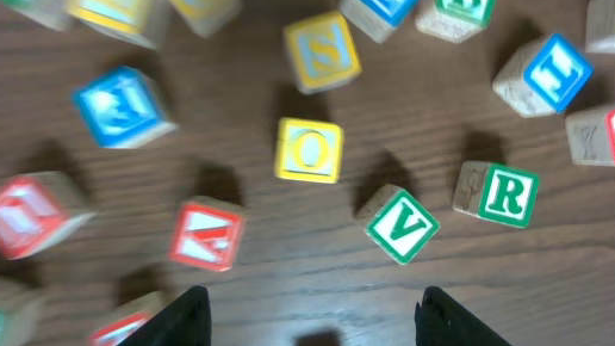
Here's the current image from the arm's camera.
camera distance: the point at x=443, y=279 less than the point at x=122, y=19? No.
Which one is closer to the lens, the point at x=4, y=230 or the point at x=557, y=223, in this image? Reply in plain English. Of the point at x=4, y=230 and the point at x=557, y=223, the lower depth value goes to the point at x=4, y=230.
What's the distance between the point at x=566, y=53 and the point at x=497, y=158? Reply in plain English. The segment joining the point at x=566, y=53 and the point at x=497, y=158 has a length of 6.7 centimetres.
Camera-to-point at x=4, y=209 range? Reply in plain English. The camera is separated from the point at x=4, y=209 by 18.3 centimetres.
Depth check: which is nearer the camera, the point at x=566, y=53 or the point at x=497, y=158? Reply in plain English. Comparing the point at x=566, y=53 with the point at x=497, y=158, the nearer to the camera is the point at x=566, y=53.
Using depth, how far is the point at x=4, y=230 from the point at x=4, y=209? Reply in plain English. In the real scene, the point at x=4, y=230 and the point at x=4, y=209 are separated by 1.0 centimetres, point to point.
